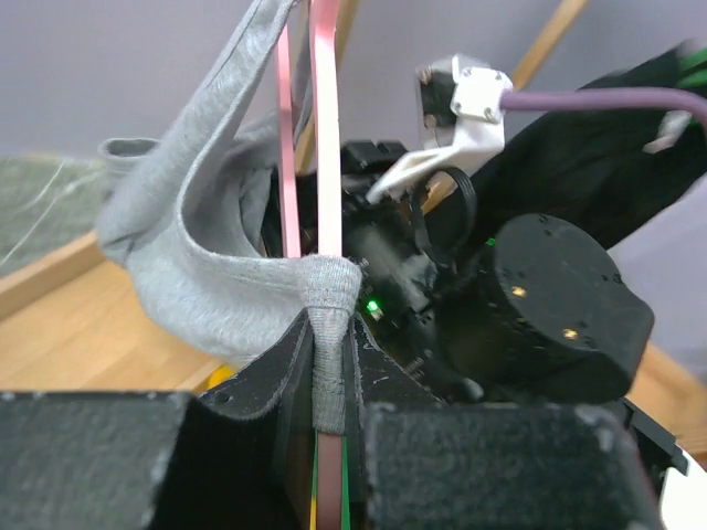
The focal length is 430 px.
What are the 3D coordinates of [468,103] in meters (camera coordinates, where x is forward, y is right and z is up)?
(0.186, 0.051, 0.071)

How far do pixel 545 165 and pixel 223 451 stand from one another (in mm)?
334

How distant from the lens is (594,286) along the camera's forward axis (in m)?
0.157

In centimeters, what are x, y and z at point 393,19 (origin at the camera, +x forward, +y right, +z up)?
(49.5, 4.8, 28.7)

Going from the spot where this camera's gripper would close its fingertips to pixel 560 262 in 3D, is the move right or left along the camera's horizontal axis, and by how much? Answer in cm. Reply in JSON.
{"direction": "right", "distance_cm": 8.3}

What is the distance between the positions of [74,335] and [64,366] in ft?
0.123

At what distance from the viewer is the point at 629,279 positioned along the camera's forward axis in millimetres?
869

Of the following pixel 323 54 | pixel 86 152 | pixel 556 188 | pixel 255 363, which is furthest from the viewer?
pixel 86 152

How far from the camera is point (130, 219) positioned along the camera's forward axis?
21.9 cm

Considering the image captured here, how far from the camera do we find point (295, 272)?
0.138m

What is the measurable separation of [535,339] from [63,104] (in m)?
0.645

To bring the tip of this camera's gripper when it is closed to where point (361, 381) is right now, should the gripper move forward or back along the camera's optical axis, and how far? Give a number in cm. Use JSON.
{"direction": "back", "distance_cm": 6.4}

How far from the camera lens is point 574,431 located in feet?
0.107

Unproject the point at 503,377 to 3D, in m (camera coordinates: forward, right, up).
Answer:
(0.182, 0.064, -0.046)

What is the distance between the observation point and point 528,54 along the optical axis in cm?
41.1

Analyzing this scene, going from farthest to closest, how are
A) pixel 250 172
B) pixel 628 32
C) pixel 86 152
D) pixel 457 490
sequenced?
pixel 86 152 → pixel 628 32 → pixel 250 172 → pixel 457 490

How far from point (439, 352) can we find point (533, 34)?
485 mm

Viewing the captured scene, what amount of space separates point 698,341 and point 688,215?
0.223m

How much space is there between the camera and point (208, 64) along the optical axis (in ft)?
1.745

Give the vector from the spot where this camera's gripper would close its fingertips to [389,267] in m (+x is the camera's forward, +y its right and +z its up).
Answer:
(0.075, 0.025, 0.018)

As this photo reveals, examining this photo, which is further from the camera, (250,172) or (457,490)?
(250,172)

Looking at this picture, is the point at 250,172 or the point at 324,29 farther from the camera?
the point at 250,172

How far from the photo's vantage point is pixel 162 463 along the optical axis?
3.1 cm

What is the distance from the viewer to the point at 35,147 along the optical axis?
608 millimetres

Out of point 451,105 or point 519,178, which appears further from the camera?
point 519,178

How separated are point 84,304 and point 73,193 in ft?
0.579

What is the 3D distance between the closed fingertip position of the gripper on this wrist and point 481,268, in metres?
0.059
